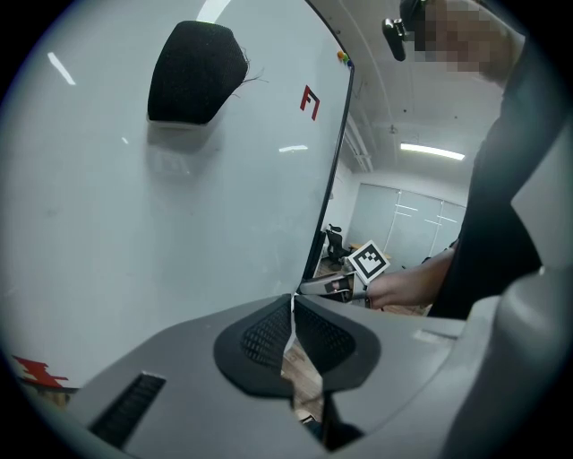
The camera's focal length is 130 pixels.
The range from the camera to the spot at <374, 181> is 3.117 metres.
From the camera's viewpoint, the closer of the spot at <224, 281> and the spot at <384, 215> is the spot at <224, 281>.
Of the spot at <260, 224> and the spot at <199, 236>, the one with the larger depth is the spot at <260, 224>.
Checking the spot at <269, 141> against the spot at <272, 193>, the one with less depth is the spot at <269, 141>.
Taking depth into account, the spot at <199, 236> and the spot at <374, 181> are 4.021 metres apart.
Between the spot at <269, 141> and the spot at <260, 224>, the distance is 0.125 metres.
